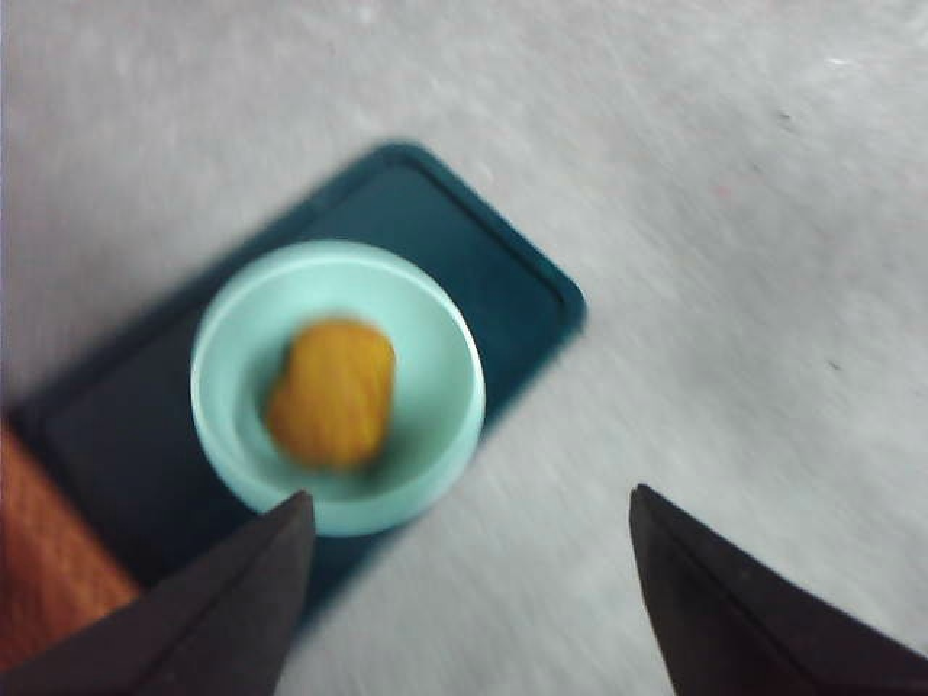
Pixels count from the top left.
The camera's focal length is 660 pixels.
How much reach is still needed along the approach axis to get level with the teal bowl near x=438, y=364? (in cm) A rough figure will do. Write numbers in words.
nineteen centimetres
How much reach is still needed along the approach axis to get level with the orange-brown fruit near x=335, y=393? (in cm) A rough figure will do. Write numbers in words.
seventeen centimetres
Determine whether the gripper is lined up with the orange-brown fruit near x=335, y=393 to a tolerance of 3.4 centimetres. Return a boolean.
false
